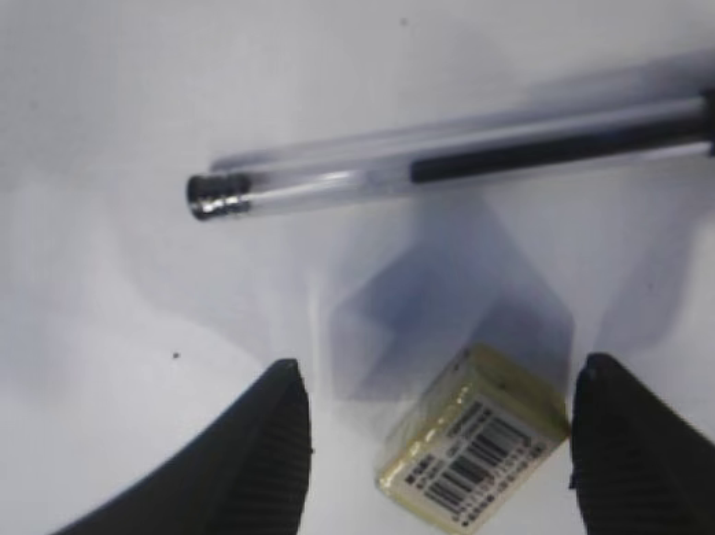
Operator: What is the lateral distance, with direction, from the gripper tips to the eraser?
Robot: Right: 0.6 cm
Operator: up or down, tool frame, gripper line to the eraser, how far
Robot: Down: 0.9 cm
